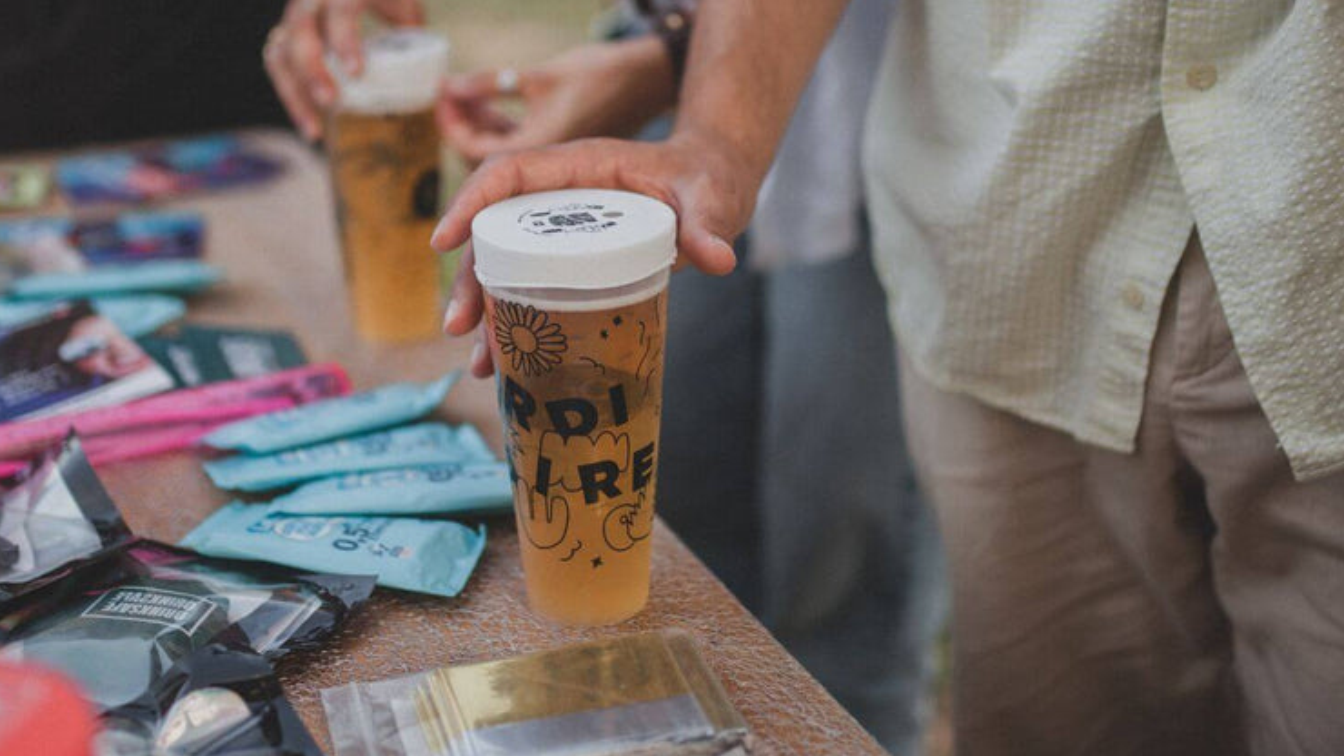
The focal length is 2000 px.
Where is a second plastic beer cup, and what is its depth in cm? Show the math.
Position in the image: (580, 386)
Edges: (571, 193), (591, 622)
Size in the image = √((591 - 571)² + (622 - 193)²) = 429 px
Physical size ≈ 17.8 cm
Distance from the camera = focal length × physical size / size in the image = 2000 × 17.8 / 429 = 83.0 cm
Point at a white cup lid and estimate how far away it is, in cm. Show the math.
Position in the image: (573, 240)
Edges: (471, 246), (674, 233)
Size in the image = √((674 - 471)² + (246 - 233)²) = 203 px
Physical size ≈ 8.3 cm
Distance from the camera = focal length × physical size / size in the image = 2000 × 8.3 / 203 = 81.8 cm
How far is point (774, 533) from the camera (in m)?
1.699
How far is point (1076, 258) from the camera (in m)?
1.050
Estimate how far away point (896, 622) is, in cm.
176.8
